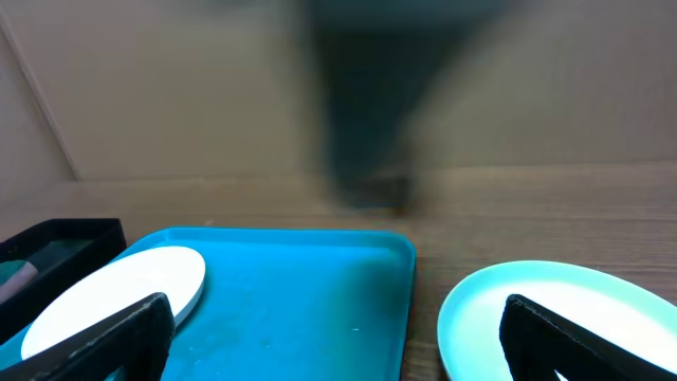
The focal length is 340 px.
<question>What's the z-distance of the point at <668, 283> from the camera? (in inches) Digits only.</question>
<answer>12.1</answer>
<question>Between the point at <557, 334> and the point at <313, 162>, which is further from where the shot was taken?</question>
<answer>point at <313, 162></answer>
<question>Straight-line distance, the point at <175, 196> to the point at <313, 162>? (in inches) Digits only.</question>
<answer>11.7</answer>
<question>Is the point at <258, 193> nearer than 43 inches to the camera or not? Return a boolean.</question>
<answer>True</answer>
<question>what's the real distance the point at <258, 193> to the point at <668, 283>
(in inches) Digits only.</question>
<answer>22.2</answer>
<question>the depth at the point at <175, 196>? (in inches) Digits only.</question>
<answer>27.8</answer>
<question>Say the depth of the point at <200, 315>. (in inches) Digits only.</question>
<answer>14.5</answer>
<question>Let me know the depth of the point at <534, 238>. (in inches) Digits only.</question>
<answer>15.5</answer>
